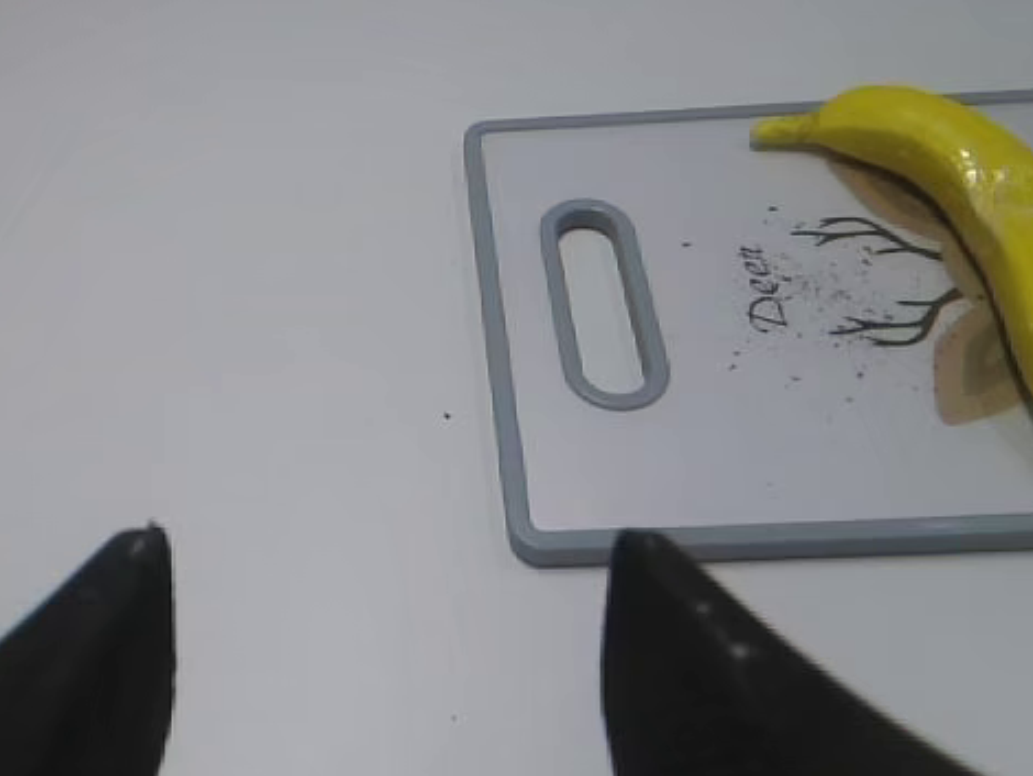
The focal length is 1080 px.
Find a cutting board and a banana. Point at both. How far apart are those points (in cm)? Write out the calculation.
Cutting board: at (814, 401), depth ≈ 40.7 cm
Banana: at (1001, 198), depth ≈ 42.9 cm
Gap in the image plane ≈ 11.3 cm
Depth gap = 42.9 − 40.7 = 2.2 cm
Distance = √(gap in the image plane² + depth gap²) = √(11.3² + 2.2²) = 11.5 cm
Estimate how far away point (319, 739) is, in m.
0.340
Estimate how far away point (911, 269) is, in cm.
44.5
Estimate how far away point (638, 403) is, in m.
0.410
